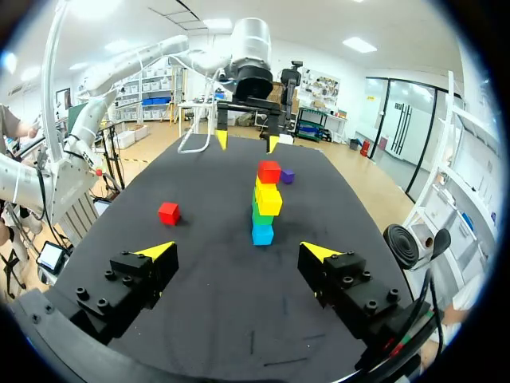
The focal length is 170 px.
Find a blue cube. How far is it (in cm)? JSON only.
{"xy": [263, 233], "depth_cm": 27.3}
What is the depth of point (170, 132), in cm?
321.2
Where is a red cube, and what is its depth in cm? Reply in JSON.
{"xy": [169, 213], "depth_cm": 28.2}
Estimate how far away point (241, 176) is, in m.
0.476
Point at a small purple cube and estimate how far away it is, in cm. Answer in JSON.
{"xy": [288, 175], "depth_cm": 45.9}
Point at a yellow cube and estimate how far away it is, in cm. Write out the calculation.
Pixel: (269, 203)
Endpoints: (270, 189), (270, 215)
Size in the image = 215 − 189 = 26 px
Actual size ≈ 4.1 cm
Distance from the camera = focal length × actual size / size in the image = 170 × 4.1 / 26 = 26.8 cm
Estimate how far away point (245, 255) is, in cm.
26.2
